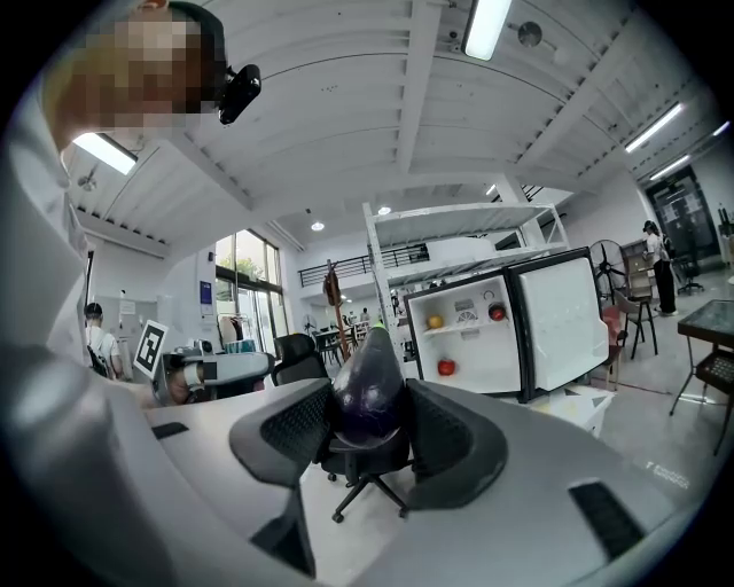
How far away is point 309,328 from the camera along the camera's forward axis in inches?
238.41

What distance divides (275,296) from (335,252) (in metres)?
2.80

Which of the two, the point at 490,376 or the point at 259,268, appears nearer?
the point at 490,376

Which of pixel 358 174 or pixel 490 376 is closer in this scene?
pixel 490 376

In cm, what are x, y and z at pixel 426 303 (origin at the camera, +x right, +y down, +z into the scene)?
(28.7, 4.6, 82.9)

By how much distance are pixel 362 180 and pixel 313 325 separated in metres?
5.42

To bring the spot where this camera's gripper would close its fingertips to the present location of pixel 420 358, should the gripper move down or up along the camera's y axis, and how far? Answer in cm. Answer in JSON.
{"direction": "down", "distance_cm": 21.9}

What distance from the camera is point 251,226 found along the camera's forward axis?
6.373 feet

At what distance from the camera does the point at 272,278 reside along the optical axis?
570.2 cm

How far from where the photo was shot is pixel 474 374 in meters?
0.73

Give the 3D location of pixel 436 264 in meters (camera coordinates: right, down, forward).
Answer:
(0.466, -0.201, 1.122)

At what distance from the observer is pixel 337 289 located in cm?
140.7

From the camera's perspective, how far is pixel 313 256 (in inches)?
265.89

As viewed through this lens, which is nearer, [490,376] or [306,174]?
[490,376]

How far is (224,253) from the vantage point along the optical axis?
11.823ft

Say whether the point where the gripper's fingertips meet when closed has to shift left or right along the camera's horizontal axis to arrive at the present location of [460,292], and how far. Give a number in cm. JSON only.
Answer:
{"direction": "right", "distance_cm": 45.2}

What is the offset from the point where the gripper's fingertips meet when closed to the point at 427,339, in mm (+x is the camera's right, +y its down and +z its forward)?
(280, 159, 653)

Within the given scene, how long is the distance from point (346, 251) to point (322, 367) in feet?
19.52

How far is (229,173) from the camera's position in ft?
4.27

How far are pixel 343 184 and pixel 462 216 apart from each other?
1324 mm

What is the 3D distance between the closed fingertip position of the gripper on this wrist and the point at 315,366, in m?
1.19

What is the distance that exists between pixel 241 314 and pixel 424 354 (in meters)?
4.77

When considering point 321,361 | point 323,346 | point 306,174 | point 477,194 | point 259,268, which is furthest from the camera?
point 259,268

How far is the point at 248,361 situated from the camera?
15.7 cm

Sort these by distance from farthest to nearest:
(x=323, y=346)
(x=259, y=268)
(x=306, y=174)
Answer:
1. (x=259, y=268)
2. (x=323, y=346)
3. (x=306, y=174)

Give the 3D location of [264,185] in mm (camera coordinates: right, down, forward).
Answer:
(-1202, -1268, 1650)

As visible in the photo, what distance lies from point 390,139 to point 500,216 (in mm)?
1354
